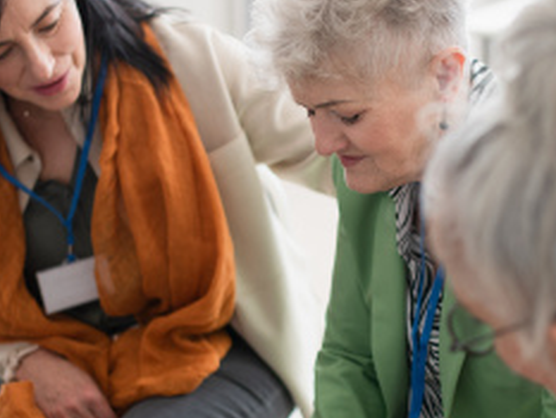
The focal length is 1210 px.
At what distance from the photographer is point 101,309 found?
1944 millimetres

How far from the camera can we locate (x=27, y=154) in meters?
1.89

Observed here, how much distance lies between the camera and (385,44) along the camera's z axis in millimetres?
1369

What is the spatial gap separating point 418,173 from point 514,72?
0.64 metres

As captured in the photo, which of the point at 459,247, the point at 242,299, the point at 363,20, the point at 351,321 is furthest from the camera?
the point at 242,299

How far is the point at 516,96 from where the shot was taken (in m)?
0.79

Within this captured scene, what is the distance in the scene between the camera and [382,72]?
1379mm

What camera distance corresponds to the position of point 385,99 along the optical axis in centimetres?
139

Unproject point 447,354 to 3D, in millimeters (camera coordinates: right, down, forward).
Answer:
(193, 166, 1369)

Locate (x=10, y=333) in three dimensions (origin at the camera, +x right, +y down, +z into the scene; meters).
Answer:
(-0.41, 0.19, 1.89)

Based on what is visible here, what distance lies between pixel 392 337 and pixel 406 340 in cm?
2

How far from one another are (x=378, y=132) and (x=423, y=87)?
73mm

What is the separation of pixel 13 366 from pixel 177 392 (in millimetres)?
274

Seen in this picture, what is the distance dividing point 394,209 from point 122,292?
580 millimetres

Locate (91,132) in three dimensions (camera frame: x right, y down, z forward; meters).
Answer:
(-0.28, -0.11, 1.87)

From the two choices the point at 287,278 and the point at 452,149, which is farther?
the point at 287,278

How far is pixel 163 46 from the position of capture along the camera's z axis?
1.95m

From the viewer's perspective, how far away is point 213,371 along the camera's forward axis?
1.83 metres

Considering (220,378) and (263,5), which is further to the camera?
(220,378)

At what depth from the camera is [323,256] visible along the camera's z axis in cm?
394

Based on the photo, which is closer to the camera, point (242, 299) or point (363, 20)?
point (363, 20)

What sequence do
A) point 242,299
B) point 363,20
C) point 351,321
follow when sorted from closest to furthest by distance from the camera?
point 363,20
point 351,321
point 242,299

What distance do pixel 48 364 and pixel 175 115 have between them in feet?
1.38
